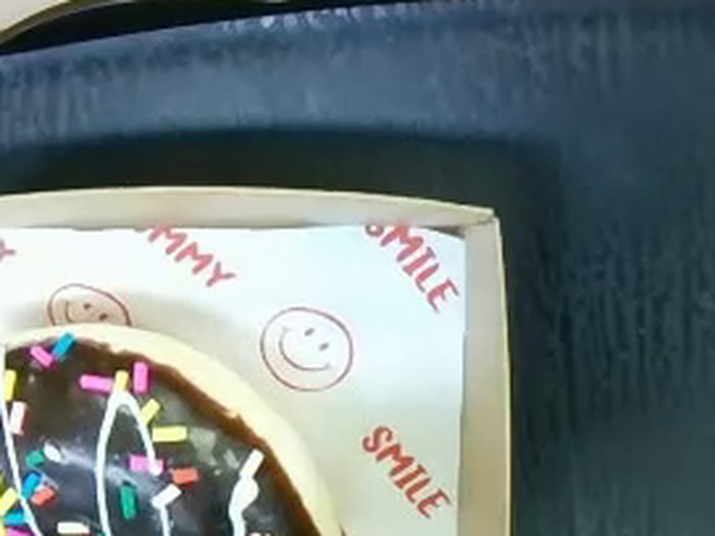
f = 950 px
1. How far do you reckon the donut at (85, 534) is from the point at (690, 211)? Answer in mm. Format: JSON
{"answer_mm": 123}
2. Depth estimate for the donut at (85, 534), please. Answer in mm. Format: JSON
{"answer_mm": 158}
3. Find the depth of the point at (663, 327). Answer in mm. Format: JSON
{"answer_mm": 173}
4. Estimate the camera's range to the point at (324, 342). Answer in mm. Format: JSON
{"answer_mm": 174}
5. 260 millimetres — is the point at (53, 516) closer than that to the camera? Format: JSON
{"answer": true}
